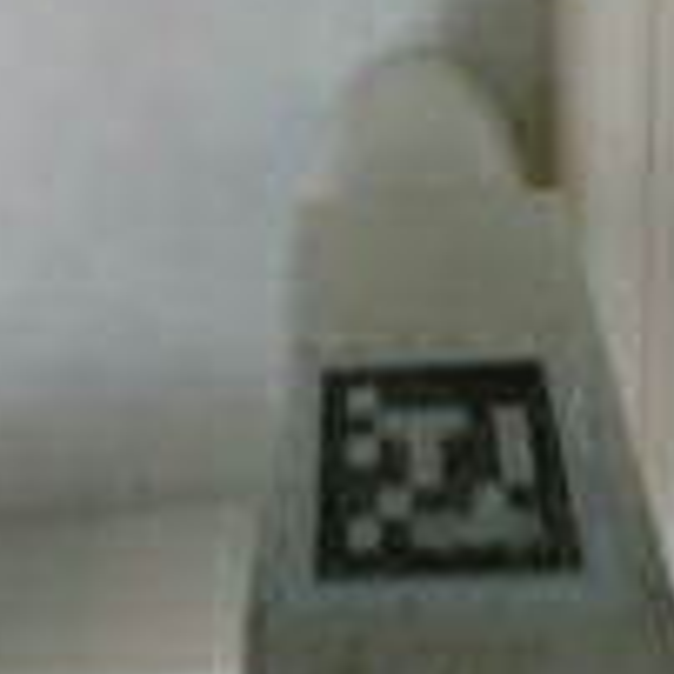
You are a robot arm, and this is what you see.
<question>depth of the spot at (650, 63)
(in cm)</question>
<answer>Roughly 11.4 cm</answer>
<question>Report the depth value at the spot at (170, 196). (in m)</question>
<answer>Roughly 0.147 m</answer>
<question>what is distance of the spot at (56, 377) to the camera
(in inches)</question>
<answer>Roughly 6.0 in</answer>
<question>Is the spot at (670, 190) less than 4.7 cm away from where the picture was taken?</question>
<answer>No</answer>
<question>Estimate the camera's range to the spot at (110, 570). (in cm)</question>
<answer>Roughly 15.0 cm</answer>
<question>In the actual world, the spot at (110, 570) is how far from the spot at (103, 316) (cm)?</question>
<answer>Roughly 2.0 cm</answer>
